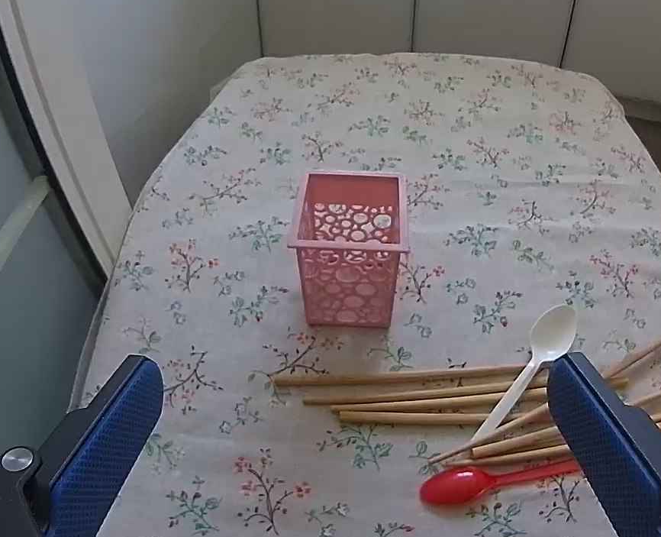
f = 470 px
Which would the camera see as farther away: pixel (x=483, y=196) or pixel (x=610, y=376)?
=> Pixel (x=483, y=196).
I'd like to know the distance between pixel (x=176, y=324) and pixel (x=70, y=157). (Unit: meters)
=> 0.165 metres.
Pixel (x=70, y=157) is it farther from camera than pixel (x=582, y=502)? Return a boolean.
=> True
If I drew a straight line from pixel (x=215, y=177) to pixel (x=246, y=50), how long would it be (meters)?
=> 0.718 metres.
